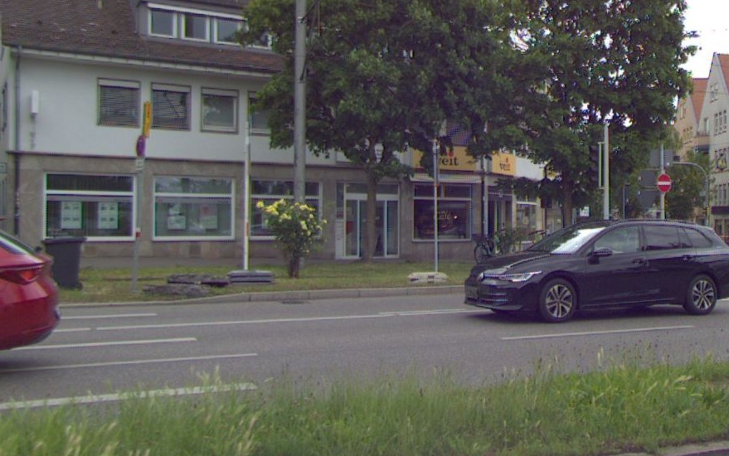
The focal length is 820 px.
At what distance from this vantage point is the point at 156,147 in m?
28.8

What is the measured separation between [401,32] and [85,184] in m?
14.4

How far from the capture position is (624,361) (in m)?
6.18

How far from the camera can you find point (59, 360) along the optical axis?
8413 mm

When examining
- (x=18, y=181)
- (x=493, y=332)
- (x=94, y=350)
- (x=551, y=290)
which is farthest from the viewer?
(x=18, y=181)

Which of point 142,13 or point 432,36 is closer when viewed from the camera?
point 432,36

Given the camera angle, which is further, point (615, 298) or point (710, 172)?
point (710, 172)

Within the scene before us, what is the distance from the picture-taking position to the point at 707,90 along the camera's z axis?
242 feet

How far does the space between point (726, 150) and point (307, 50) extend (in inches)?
2162

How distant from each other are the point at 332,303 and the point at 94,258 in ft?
20.1

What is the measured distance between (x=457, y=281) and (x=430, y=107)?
885 cm

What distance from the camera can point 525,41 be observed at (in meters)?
25.1

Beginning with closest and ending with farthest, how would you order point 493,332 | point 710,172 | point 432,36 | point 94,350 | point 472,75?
point 94,350, point 493,332, point 432,36, point 472,75, point 710,172

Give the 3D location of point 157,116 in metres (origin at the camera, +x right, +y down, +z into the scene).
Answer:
(-6.93, -3.68, 28.98)

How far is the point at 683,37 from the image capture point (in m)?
26.9

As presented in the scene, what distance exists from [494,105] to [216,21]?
1037cm

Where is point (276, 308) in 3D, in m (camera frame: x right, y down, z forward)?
(-1.30, 1.19, 12.86)

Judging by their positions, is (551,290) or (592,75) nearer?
(551,290)

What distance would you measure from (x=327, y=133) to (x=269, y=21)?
403 centimetres

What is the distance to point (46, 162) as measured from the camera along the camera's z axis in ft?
90.0

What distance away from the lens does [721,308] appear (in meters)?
12.1

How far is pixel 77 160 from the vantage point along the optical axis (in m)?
27.8

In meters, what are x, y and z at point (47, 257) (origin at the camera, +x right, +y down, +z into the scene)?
(-2.72, 0.24, 7.57)
